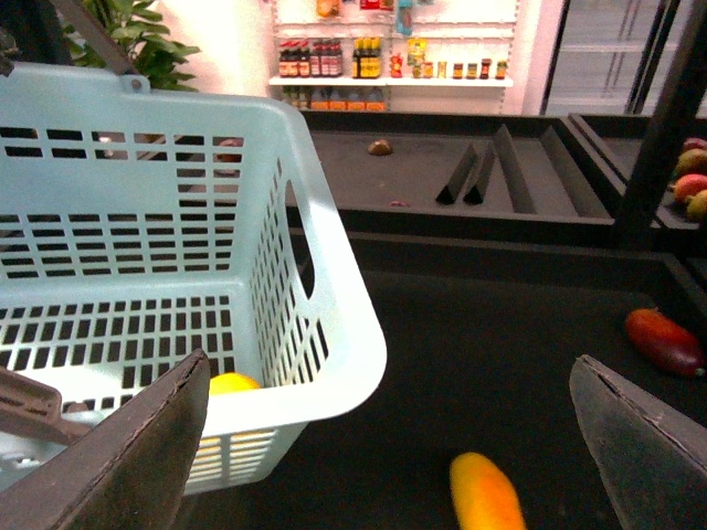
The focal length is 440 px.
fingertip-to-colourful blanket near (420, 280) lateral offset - not in view
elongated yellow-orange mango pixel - (486, 497)
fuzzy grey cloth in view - no
